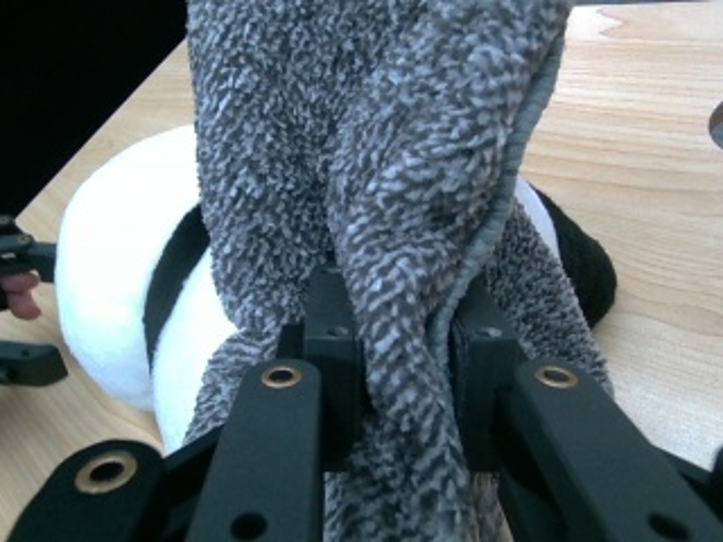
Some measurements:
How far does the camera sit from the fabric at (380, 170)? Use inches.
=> 3.2in.
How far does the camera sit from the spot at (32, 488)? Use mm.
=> 279mm.
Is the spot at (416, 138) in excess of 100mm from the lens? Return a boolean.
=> False
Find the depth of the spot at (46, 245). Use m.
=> 0.267m.
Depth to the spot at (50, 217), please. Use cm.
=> 45.2cm.
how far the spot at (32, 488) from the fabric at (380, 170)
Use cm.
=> 31.2cm.
